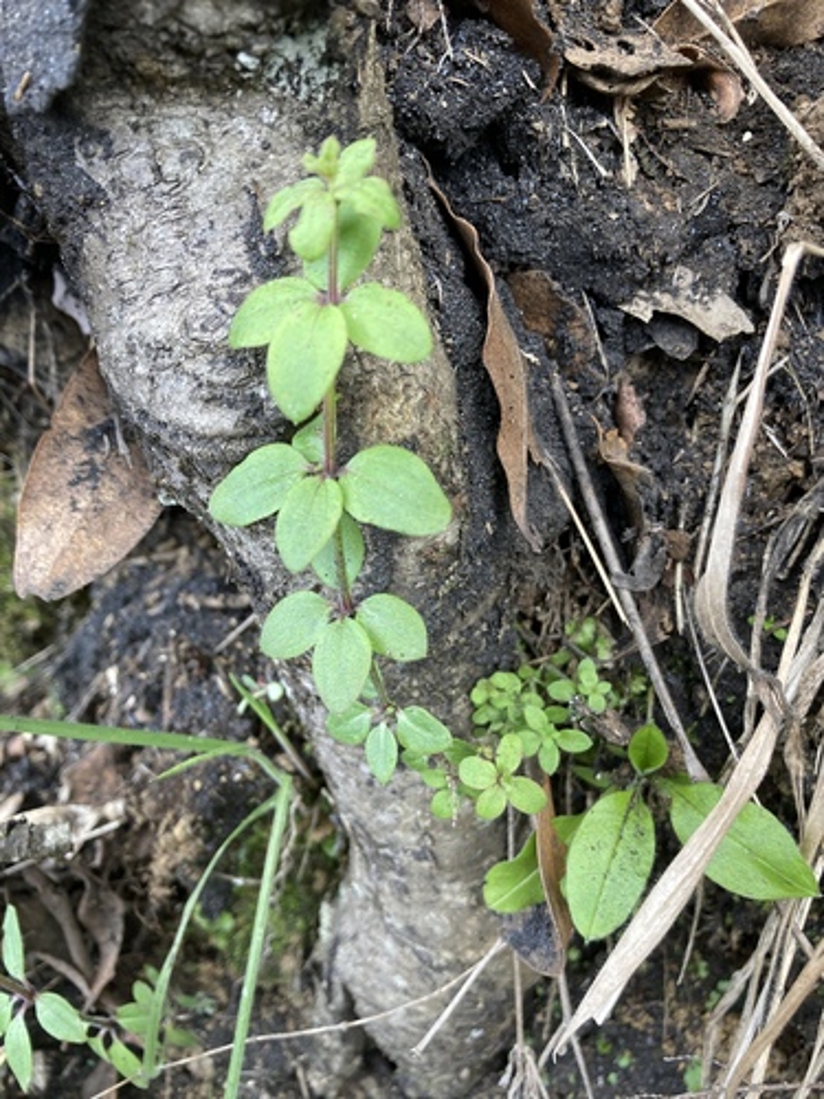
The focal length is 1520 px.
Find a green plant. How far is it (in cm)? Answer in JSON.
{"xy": [315, 456], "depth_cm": 24.9}
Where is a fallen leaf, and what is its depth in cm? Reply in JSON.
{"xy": [504, 381], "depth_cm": 27.7}
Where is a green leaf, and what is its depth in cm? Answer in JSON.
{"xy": [609, 862], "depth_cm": 28.6}
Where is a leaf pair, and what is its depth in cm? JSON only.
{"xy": [330, 502], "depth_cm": 24.0}
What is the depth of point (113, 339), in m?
0.261
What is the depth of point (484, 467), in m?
0.281
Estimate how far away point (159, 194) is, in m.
0.251
